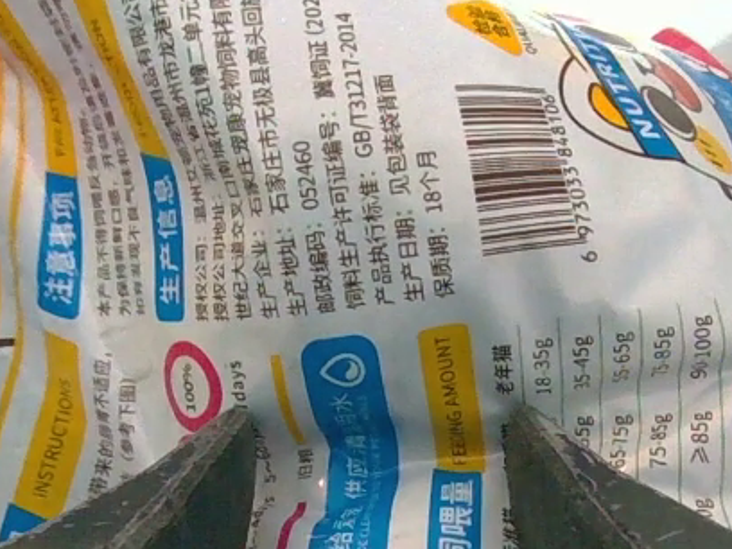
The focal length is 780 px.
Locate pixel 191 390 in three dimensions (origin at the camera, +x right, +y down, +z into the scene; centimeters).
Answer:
(-3.3, 2.2, 14.5)

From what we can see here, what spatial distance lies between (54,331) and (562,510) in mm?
97

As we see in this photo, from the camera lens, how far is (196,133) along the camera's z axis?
140 millimetres

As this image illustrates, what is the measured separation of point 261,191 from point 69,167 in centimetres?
4.2

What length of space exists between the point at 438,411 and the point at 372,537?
2.5cm

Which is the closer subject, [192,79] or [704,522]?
[704,522]

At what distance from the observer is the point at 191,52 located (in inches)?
5.34

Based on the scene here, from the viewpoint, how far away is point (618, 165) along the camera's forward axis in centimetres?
14.6

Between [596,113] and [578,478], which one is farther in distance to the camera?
[596,113]

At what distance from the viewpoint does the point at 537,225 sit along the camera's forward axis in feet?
0.445

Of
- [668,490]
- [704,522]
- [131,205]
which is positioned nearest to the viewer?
[704,522]

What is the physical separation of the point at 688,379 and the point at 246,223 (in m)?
0.084

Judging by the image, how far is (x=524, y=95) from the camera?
0.473 ft

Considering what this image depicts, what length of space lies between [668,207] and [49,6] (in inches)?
4.68

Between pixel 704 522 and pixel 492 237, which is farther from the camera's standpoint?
pixel 492 237

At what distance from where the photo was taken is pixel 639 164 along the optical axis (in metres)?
0.148

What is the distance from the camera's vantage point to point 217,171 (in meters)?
0.140

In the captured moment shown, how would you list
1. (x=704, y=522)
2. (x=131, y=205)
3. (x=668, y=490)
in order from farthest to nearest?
1. (x=131, y=205)
2. (x=668, y=490)
3. (x=704, y=522)

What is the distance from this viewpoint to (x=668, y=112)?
0.525 ft

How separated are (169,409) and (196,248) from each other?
0.031 metres

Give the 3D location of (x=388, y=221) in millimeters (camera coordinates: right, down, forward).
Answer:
(4, -9, 133)

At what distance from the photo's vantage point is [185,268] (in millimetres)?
145

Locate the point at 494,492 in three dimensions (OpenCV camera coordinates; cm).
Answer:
(2.3, 3.9, 13.5)
